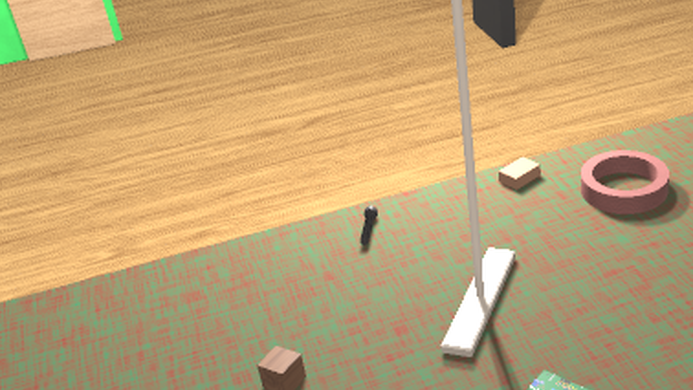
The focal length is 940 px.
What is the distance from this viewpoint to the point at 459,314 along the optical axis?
3.011 feet

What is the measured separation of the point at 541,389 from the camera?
79.2cm

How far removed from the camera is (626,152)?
1.10 meters

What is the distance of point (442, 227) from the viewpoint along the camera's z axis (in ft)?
3.50

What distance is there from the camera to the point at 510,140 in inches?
99.00

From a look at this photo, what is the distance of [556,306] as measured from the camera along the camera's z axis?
0.92 m

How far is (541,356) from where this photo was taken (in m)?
0.87

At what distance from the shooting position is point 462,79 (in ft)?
2.65

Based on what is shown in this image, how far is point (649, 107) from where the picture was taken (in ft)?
8.41
